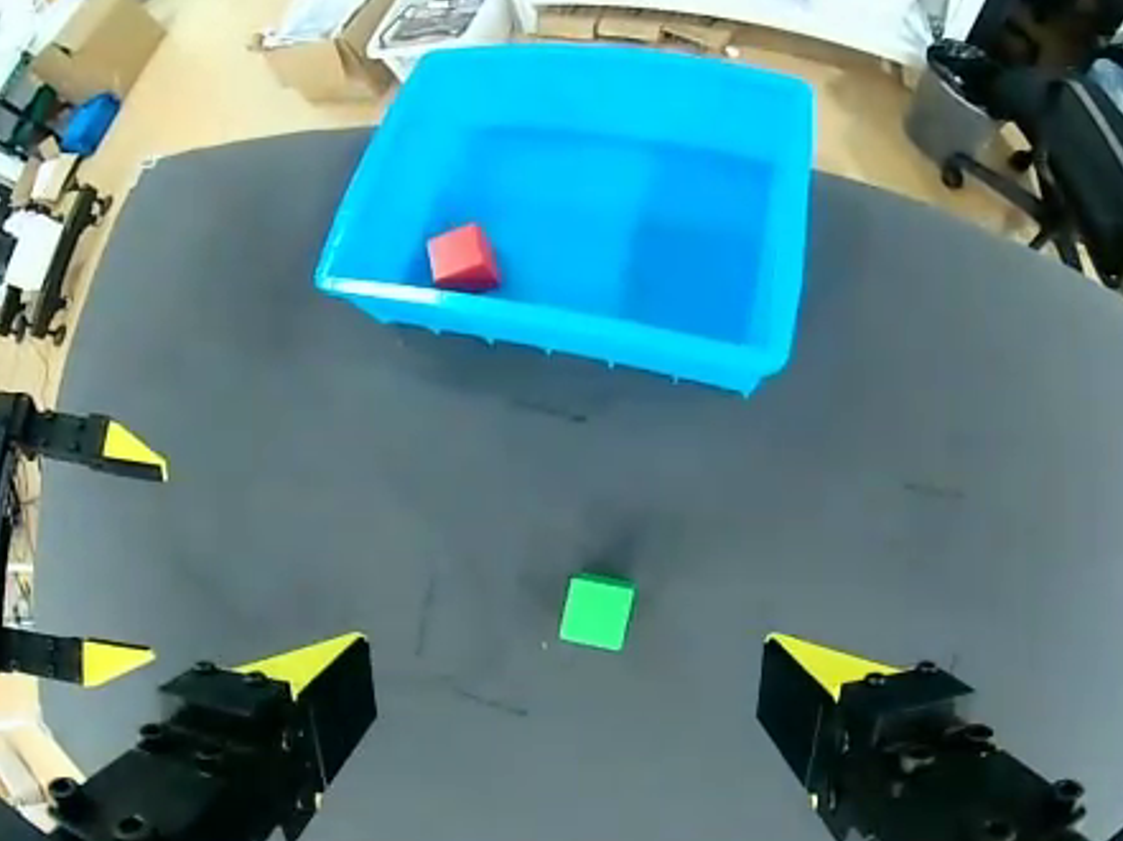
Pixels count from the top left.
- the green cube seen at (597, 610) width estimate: 3.1 centimetres
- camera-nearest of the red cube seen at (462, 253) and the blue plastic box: the blue plastic box
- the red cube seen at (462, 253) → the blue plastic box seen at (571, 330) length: 9.7 centimetres
